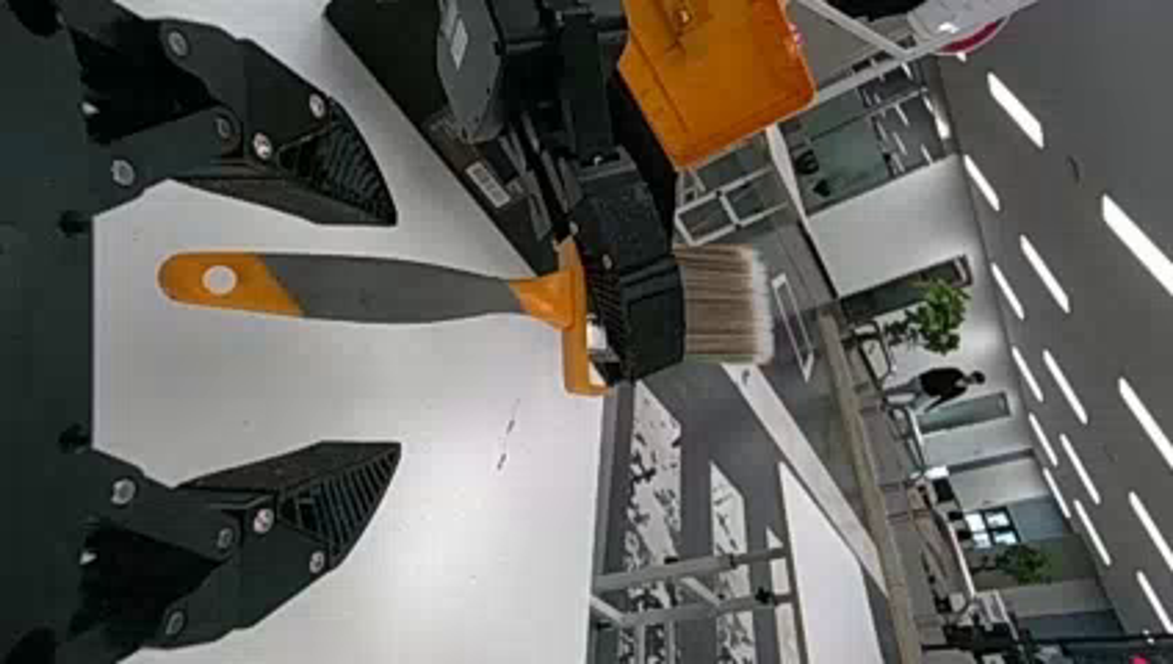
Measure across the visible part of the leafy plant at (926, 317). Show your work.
Physical size ≈ 79.1 cm
Opposite edges: (920, 344), (935, 279)
Apparent size = sqrt((935 - 920)^2 + (344 - 279)^2) = 67 px
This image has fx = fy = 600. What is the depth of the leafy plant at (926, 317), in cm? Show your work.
Depth = focal length * physical size / apparent size = 600 * 79.1 / 67 = 708.4 cm
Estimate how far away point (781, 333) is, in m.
5.69
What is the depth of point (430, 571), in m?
0.40
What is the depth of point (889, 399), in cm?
729.8
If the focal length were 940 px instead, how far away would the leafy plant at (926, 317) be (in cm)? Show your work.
Depth = focal length * physical size / apparent size = 940 * 79.1 / 67 = 1109.8 cm
